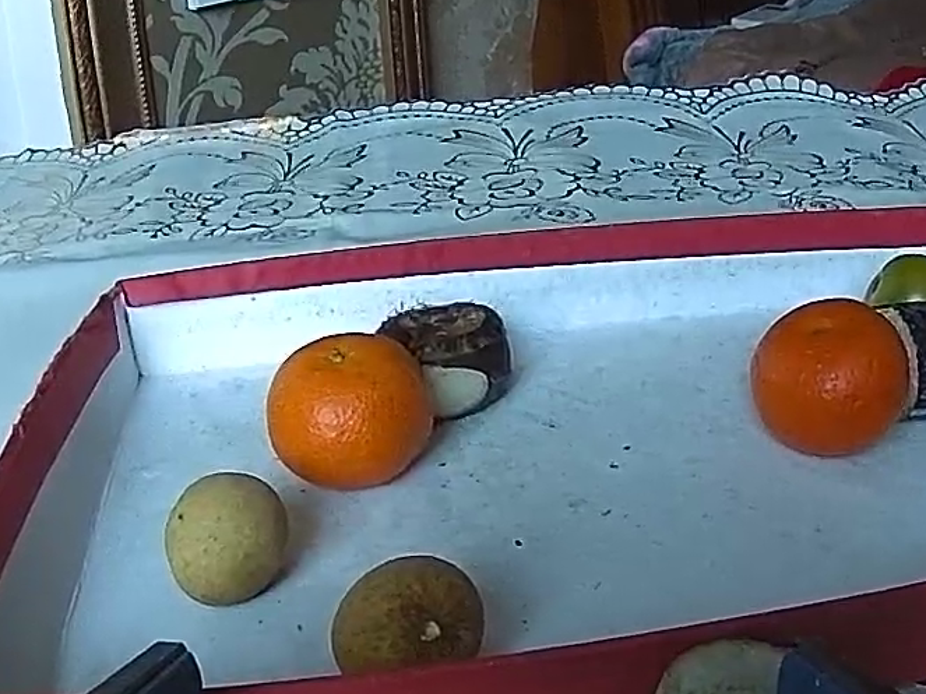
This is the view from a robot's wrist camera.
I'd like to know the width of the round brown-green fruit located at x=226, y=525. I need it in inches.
In reality, the round brown-green fruit located at x=226, y=525 is 1.1in wide.

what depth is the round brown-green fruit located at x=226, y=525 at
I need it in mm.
The round brown-green fruit located at x=226, y=525 lies at roughly 223mm from the camera.

